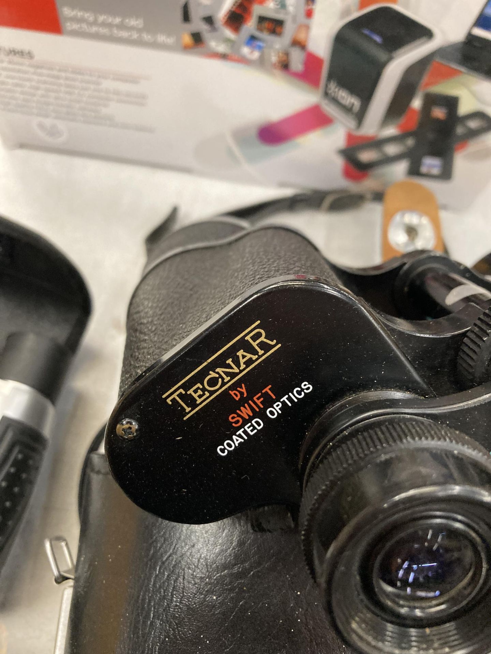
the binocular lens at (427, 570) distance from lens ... 15.0 centimeters
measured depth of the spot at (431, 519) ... 14.4 centimeters
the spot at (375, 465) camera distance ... 14.4 centimeters
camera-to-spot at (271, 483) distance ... 16.9 centimeters
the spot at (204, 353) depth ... 15.7 centimeters
